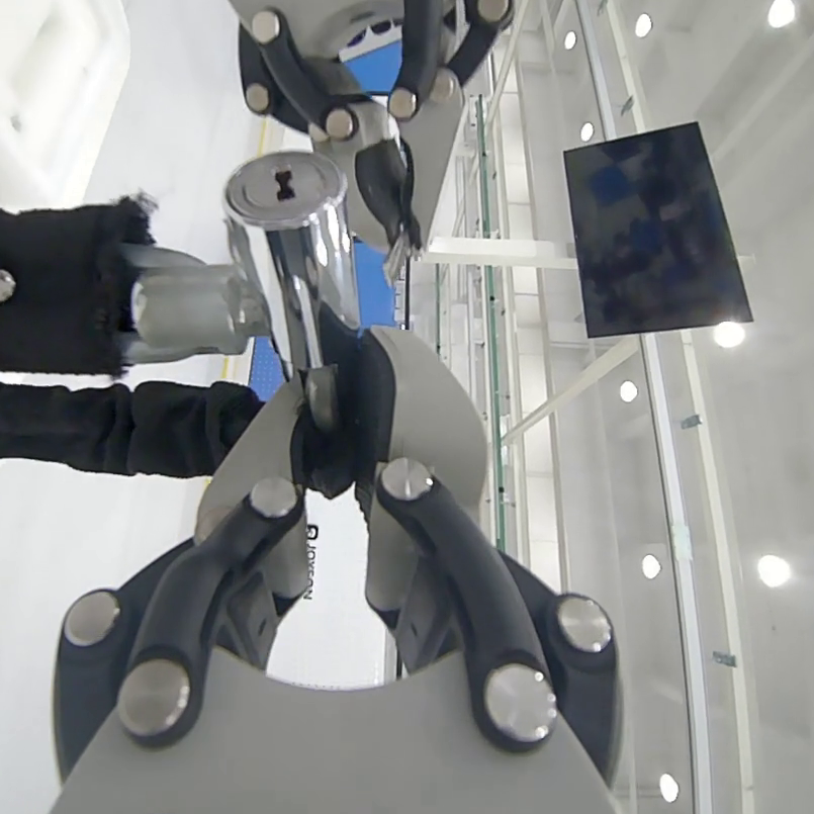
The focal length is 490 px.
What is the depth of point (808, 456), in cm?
327.7
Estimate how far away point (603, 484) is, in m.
4.27
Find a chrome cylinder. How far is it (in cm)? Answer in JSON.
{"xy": [288, 232], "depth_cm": 7.8}
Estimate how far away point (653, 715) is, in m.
3.54
